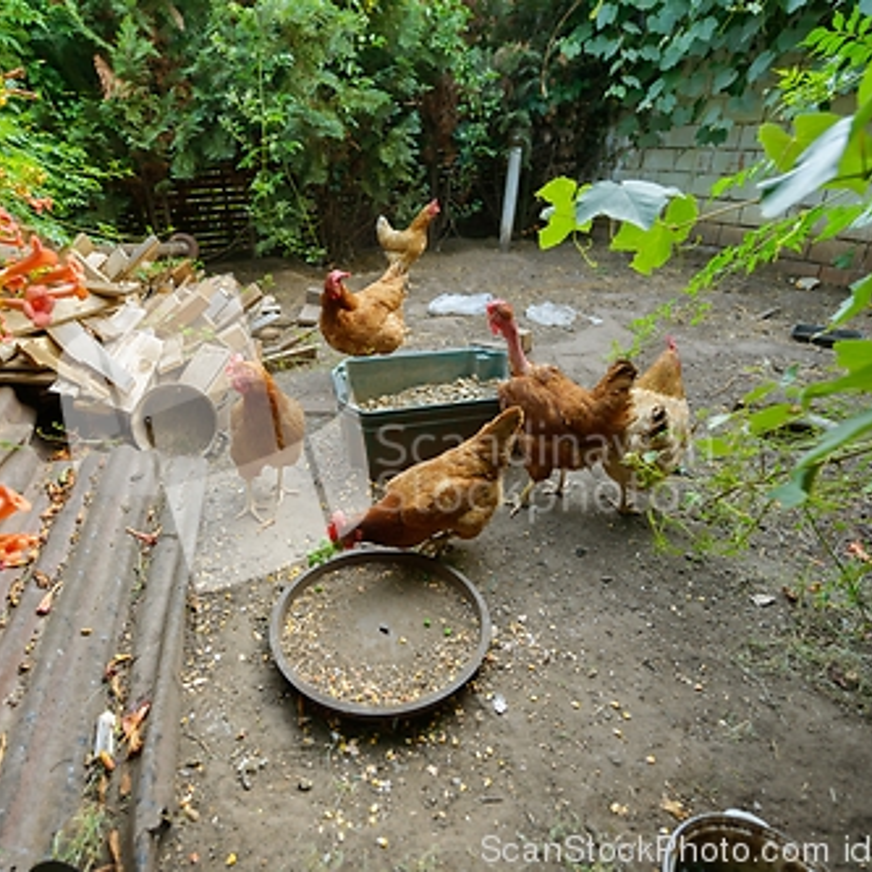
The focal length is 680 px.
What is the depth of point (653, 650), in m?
1.594
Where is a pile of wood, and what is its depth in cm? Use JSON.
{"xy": [145, 331], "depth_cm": 247.7}
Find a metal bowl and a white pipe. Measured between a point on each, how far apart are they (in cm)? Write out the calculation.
Metal bowl: at (381, 632), depth ~ 164.9 cm
White pipe: at (511, 195), depth ~ 480.2 cm
Offset across the image ~ 238.4 cm
Depth offset = 480.2 - 164.9 = 315.3 cm
Straight-line distance = sqrt(offset across the image**2 + depth offset**2) = sqrt(238.4**2 + 315.3**2) = 395.3 cm
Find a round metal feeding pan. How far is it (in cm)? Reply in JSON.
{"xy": [381, 632], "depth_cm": 164.9}
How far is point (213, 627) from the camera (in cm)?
170.6
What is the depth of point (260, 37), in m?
3.550
